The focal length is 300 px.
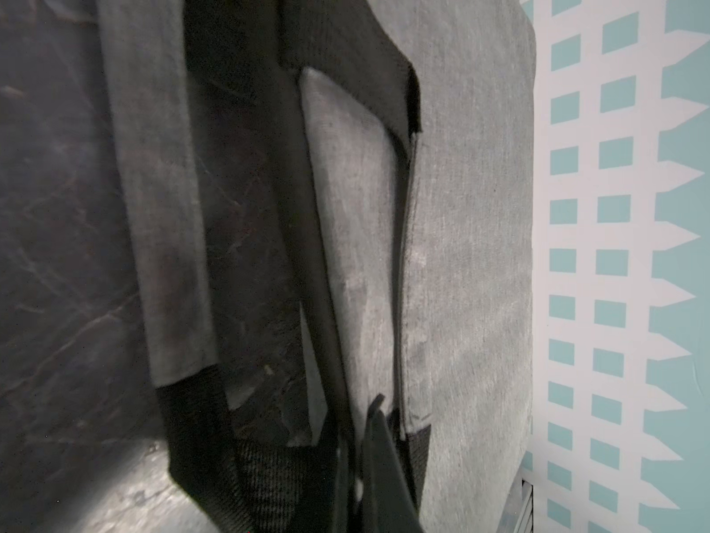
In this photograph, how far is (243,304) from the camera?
4.33 inches

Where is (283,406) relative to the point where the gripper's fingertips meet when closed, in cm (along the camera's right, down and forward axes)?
(-2.9, 0.6, 2.9)

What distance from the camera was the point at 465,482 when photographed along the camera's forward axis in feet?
0.60

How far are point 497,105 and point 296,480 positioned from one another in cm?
22.9

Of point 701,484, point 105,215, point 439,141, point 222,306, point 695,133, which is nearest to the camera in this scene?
point 105,215

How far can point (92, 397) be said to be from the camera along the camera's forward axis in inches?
3.17

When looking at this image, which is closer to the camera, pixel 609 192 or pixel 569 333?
pixel 609 192

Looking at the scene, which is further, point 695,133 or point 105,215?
point 695,133

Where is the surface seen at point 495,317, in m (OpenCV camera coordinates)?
(0.104, 0.035, 0.222)

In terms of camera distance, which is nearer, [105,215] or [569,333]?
[105,215]

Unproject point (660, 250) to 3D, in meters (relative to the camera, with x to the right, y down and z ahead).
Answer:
(0.341, -0.017, 0.337)

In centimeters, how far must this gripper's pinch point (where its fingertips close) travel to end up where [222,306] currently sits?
5.8

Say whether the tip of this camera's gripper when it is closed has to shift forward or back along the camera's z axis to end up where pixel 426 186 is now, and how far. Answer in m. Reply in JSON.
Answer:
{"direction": "forward", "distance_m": 0.025}

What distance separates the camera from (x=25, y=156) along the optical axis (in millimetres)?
69

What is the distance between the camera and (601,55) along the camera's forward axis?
34.6 cm

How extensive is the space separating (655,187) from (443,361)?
0.36 m

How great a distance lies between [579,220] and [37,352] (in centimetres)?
48.5

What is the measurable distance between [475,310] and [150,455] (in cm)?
17.3

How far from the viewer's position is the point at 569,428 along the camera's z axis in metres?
0.43

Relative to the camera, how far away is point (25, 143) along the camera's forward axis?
0.07 metres

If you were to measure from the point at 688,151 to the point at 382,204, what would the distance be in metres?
0.41

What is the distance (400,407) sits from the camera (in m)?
0.12

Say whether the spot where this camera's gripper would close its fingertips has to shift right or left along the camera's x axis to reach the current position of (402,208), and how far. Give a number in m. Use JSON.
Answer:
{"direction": "right", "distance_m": 0.019}

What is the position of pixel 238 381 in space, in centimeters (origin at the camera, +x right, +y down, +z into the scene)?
(-4.3, 4.0, 11.0)

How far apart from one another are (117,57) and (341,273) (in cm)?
8.0

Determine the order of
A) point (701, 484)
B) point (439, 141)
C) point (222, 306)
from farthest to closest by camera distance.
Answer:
point (701, 484) > point (439, 141) > point (222, 306)

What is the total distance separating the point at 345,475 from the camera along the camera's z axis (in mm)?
74
